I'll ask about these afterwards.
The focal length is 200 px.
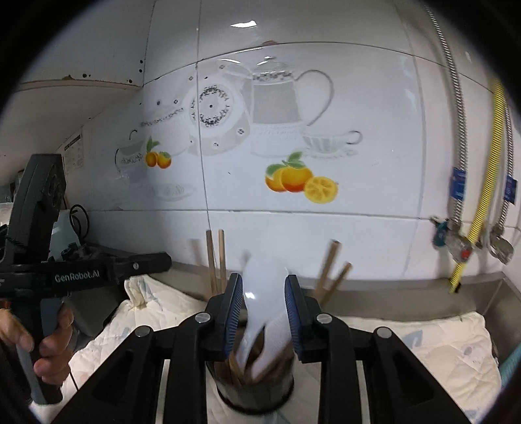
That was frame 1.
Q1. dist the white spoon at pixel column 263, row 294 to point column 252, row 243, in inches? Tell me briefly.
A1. ~4.1 in

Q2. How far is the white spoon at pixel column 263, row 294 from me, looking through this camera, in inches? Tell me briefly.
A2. Around 8.9 in.

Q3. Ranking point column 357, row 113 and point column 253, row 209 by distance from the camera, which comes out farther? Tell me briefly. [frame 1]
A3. I think point column 253, row 209.

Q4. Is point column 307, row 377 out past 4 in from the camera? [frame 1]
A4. yes

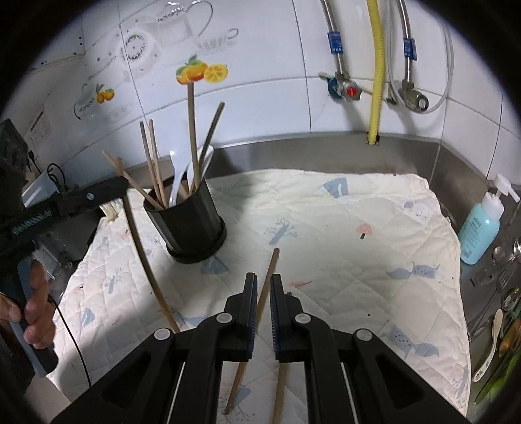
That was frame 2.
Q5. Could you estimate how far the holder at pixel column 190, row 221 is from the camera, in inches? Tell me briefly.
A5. 10.4 in or so.

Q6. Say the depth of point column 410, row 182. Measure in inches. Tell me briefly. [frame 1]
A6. Somewhere near 8.7 in.

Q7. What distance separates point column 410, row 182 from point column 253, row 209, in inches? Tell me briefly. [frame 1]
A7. 9.3 in

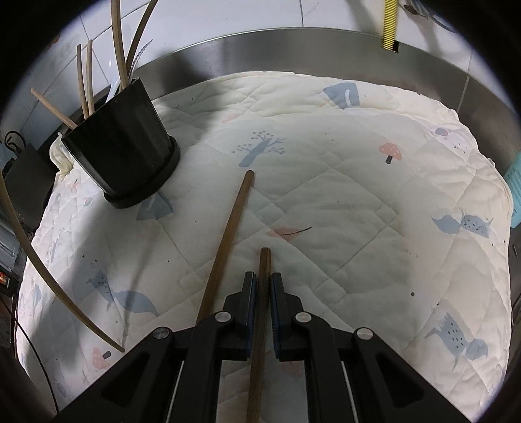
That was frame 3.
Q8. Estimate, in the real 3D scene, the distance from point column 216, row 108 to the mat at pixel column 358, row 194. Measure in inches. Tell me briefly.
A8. That's roughly 8.5 in.

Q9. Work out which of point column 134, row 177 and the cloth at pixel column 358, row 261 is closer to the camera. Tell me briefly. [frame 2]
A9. The cloth at pixel column 358, row 261 is closer to the camera.

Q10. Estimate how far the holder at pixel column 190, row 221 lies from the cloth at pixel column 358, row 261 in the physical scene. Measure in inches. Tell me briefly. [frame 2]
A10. ~9.6 in

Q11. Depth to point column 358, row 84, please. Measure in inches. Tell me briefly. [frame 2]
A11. Somewhere near 10.3 in.

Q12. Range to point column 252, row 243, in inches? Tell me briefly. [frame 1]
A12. About 12.5 in from the camera.

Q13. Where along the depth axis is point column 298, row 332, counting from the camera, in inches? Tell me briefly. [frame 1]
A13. Estimated at 2.6 in.

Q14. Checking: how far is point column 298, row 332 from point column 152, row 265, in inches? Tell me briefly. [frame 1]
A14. About 5.6 in, straight-line.

